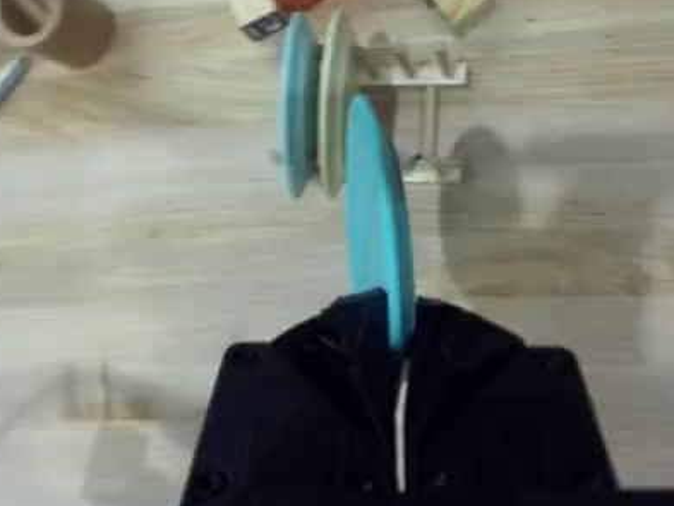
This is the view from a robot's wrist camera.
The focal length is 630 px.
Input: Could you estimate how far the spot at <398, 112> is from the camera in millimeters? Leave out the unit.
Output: 450
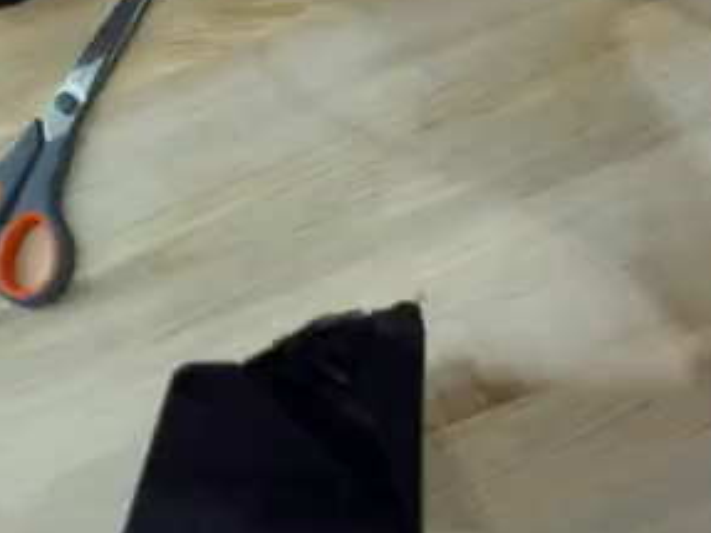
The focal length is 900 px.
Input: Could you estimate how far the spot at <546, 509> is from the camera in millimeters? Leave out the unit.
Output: 412
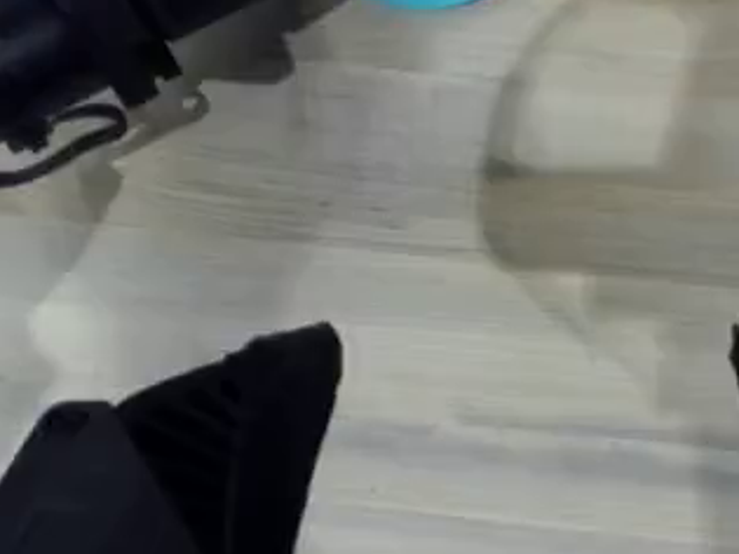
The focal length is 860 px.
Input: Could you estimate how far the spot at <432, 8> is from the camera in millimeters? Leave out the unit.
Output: 407
